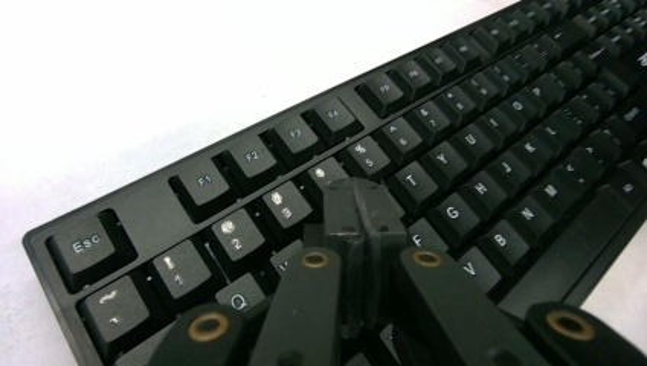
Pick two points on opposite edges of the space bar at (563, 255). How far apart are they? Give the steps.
Actual span ≈ 1.6 cm
Edges: (551, 244), (583, 272)
Span in pixels = √((583 − 551)² + (272 − 244)²) = 43 px
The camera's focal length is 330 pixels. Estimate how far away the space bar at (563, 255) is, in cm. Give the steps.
Distance from the camera = focal length × actual span / span in pixels = 330 × 1.6 / 43 = 12.3 cm
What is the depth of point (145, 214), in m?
0.106
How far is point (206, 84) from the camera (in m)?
0.158
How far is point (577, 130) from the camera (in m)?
0.159
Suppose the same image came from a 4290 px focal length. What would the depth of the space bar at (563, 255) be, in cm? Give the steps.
Distance from the camera = focal length × actual span / span in pixels = 4290 × 1.6 / 43 = 159.6 cm
